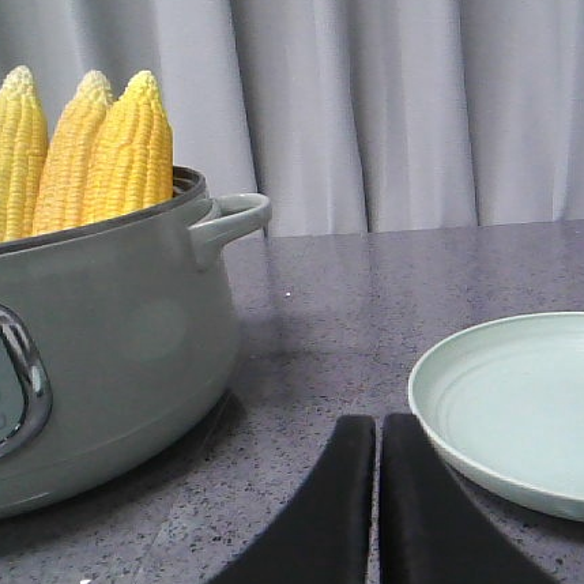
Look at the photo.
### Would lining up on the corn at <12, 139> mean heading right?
no

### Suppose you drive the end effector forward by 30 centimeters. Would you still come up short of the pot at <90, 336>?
no

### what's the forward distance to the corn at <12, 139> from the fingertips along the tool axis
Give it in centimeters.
around 33.9 centimeters

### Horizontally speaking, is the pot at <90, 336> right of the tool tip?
no

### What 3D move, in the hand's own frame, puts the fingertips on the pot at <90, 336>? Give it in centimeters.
12.5 centimeters left, 5.3 centimeters down and 17.3 centimeters forward

